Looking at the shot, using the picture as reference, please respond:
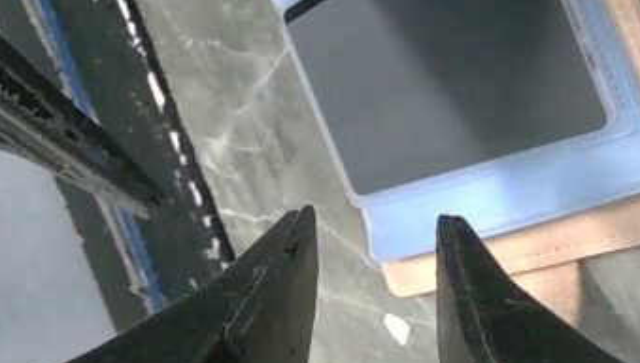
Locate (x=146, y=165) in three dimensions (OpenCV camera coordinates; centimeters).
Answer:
(-6.8, -0.7, 33.4)

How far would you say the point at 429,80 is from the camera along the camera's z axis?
0.624 feet

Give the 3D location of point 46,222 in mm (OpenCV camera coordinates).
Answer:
(-135, 20, 427)

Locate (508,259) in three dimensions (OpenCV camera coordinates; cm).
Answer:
(4.5, 1.9, 19.2)

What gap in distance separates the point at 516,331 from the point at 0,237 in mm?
457

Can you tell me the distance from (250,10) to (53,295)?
260mm

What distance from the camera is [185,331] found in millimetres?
92

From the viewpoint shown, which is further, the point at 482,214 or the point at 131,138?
the point at 131,138

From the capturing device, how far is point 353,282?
0.823 ft

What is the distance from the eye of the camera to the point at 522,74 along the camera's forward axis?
168 millimetres

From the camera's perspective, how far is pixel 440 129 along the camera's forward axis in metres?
0.193

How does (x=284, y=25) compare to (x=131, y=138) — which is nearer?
(x=284, y=25)

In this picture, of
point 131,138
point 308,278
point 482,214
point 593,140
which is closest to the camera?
point 308,278

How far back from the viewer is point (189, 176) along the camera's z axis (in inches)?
12.17

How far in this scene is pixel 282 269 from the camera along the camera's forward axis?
11.3cm

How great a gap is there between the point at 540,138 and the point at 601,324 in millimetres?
47

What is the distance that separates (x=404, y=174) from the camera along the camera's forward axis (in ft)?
0.678

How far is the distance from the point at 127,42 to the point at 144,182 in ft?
0.592

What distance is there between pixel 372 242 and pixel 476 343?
141 mm

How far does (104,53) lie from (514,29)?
0.685ft

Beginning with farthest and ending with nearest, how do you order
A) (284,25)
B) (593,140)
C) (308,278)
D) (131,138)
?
1. (131,138)
2. (284,25)
3. (593,140)
4. (308,278)

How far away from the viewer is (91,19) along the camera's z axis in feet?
1.097
